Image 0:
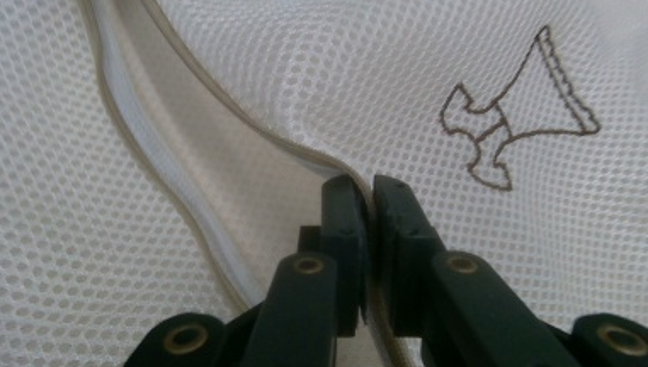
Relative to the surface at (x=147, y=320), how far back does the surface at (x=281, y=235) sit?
2.3 centimetres
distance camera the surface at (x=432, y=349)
7.0 centimetres
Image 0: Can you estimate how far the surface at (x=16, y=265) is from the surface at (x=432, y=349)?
10.8 centimetres
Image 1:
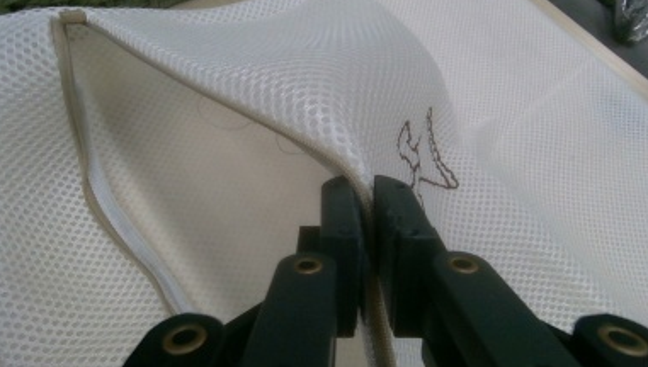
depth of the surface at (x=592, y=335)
5.3 centimetres
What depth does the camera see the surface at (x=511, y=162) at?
26.8 centimetres
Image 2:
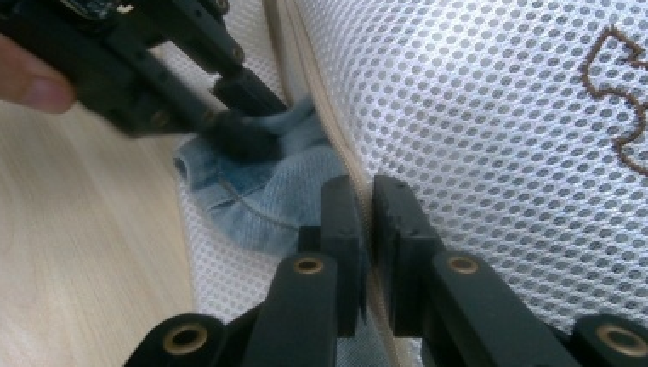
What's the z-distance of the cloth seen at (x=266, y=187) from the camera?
17.2 centimetres
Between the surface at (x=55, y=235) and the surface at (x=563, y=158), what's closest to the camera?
the surface at (x=563, y=158)
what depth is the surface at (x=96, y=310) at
17.0 centimetres
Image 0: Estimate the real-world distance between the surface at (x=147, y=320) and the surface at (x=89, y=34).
10.8 centimetres
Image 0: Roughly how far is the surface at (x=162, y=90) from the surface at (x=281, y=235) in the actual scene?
7.2 centimetres
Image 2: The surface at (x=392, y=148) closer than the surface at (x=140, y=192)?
yes
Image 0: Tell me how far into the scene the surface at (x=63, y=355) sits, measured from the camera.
9.7 centimetres
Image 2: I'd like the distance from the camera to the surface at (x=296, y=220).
16.2 centimetres
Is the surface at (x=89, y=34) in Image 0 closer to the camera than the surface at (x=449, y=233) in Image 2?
no
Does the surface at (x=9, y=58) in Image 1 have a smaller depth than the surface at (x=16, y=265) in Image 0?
no
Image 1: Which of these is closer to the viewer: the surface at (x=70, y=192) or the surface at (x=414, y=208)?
the surface at (x=414, y=208)
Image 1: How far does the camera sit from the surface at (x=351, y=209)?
8.6 centimetres
